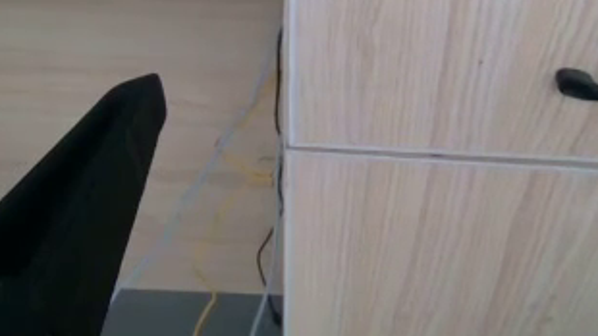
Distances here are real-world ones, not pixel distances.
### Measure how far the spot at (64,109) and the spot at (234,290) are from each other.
44.7 cm

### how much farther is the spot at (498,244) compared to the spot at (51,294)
36.3 cm

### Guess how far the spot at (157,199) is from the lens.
106.5 cm

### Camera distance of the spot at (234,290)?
118.7 cm

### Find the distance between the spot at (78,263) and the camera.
9.6 cm

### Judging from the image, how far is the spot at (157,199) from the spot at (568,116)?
80.4 cm

